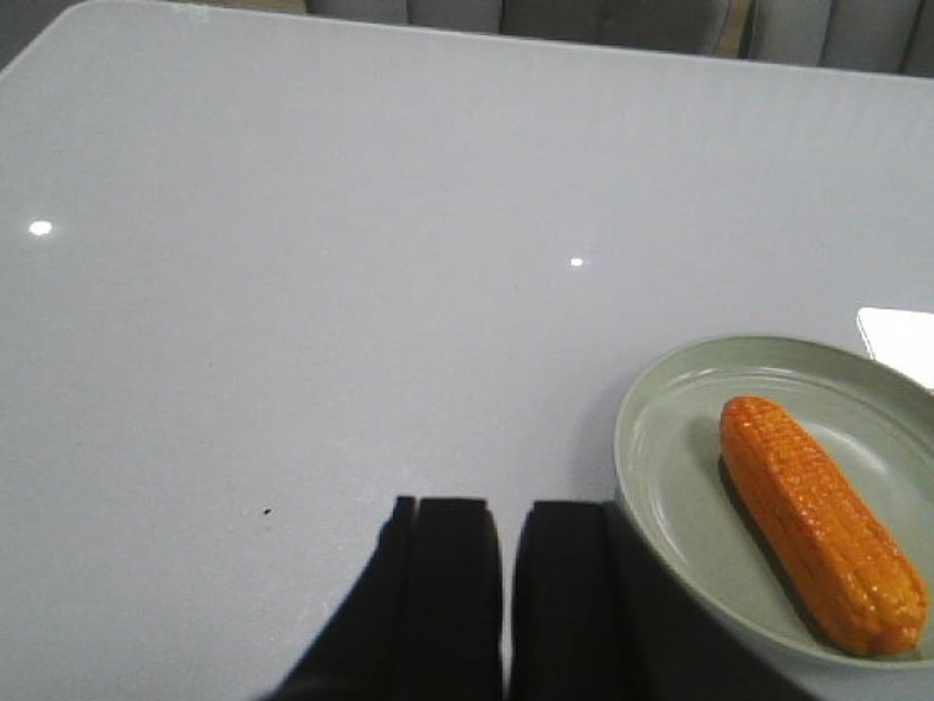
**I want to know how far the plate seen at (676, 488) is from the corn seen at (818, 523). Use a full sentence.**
The straight-line distance between the plate and the corn is 7.1 cm.

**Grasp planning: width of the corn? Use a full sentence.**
From the image, the width of the corn is estimated at 4.8 cm.

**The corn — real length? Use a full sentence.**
In real life, the corn is about 13.1 cm long.

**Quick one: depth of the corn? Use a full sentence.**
Seen from the camera, the corn lies at a depth of 36.1 cm.

